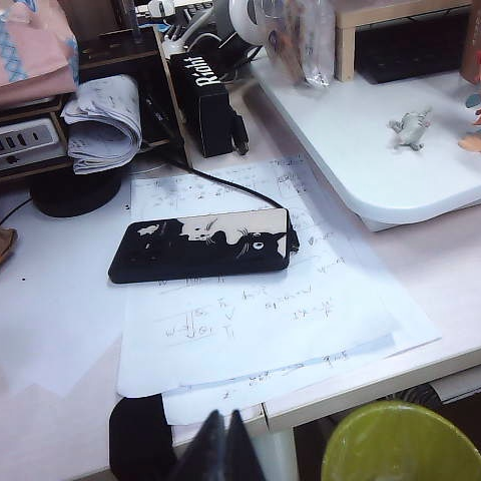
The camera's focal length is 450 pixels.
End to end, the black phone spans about 16.5 cm.
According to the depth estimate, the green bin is 82.6 cm from the camera.
